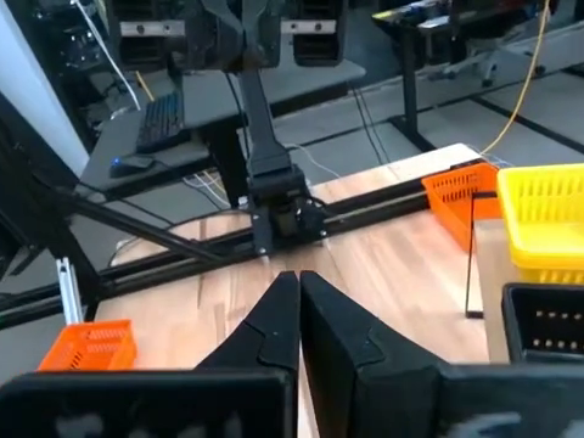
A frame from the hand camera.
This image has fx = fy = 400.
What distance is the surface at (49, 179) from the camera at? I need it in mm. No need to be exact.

568

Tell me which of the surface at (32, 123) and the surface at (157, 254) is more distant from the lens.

surface at (32, 123)

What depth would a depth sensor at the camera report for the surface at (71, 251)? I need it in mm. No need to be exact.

623

